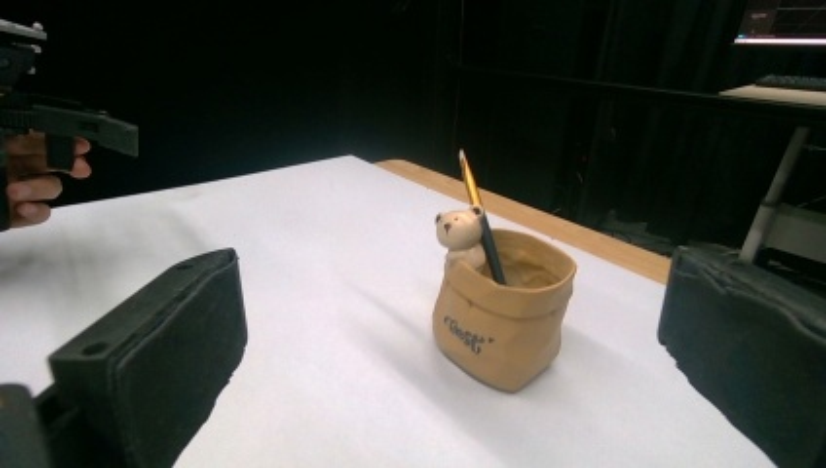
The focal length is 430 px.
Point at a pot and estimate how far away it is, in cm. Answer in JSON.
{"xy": [501, 316], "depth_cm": 23.9}
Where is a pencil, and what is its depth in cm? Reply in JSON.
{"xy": [491, 250], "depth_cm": 27.7}
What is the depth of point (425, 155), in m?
1.644
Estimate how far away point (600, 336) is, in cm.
31.5
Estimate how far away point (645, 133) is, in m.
1.759
